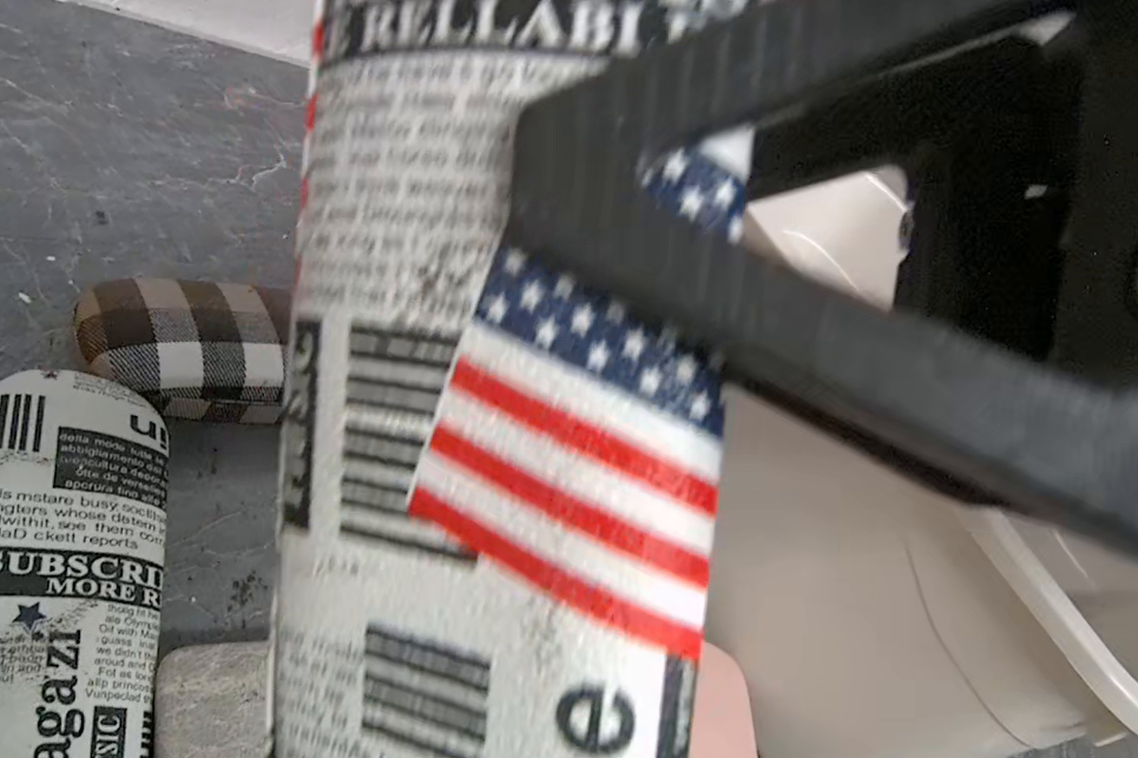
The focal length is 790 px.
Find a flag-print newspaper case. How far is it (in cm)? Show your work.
Position in the image: (502, 420)
Edge pixels: (284, 427), (717, 461)
Apparent size = sqrt((717 - 284)**2 + (461 - 427)**2) = 434 px
Actual size ~ 5.2 cm
Distance = focal length * actual size / apparent size = 790 * 5.2 / 434 = 9.5 cm
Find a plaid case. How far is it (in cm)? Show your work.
Position in the image: (179, 342)
Edge pixels: (174, 417), (184, 281)
Apparent size = sqrt((184 - 174)**2 + (417 - 281)**2) = 136 px
Actual size ~ 5.5 cm
Distance = focal length * actual size / apparent size = 790 * 5.5 / 136 = 31.9 cm
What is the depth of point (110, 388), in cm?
29.1
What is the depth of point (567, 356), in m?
0.086
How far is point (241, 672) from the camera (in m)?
0.258
